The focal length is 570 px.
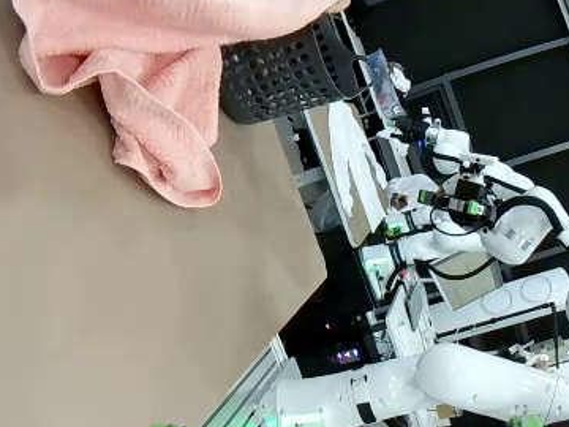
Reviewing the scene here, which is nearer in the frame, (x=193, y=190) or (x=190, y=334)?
(x=190, y=334)

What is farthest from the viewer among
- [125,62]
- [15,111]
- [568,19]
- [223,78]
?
[568,19]

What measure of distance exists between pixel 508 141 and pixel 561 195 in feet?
2.020

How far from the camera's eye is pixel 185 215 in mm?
724

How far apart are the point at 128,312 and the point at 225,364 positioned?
181 millimetres

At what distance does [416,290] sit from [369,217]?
1.857 feet

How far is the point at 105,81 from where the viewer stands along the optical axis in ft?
1.875

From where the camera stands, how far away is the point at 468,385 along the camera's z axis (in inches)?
35.05

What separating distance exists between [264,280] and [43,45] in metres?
0.511

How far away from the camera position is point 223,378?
67.2 cm

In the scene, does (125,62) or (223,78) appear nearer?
(125,62)

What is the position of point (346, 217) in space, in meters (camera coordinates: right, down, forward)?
(0.215, 0.013, 1.982)

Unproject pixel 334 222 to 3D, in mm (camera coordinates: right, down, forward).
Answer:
(181, 31, 2096)

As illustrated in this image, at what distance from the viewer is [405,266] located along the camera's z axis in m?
2.127

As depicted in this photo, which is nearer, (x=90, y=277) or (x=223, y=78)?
(x=90, y=277)

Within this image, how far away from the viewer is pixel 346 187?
2.113 m

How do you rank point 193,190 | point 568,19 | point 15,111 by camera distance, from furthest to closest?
point 568,19
point 193,190
point 15,111

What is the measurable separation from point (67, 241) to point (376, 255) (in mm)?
1755

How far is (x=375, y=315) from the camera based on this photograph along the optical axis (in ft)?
6.779

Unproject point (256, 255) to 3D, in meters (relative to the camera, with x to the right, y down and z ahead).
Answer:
(-0.044, 0.065, 0.894)

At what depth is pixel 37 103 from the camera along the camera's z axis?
514mm

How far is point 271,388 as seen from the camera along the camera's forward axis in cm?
108.1

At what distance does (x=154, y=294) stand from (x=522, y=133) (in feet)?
13.766
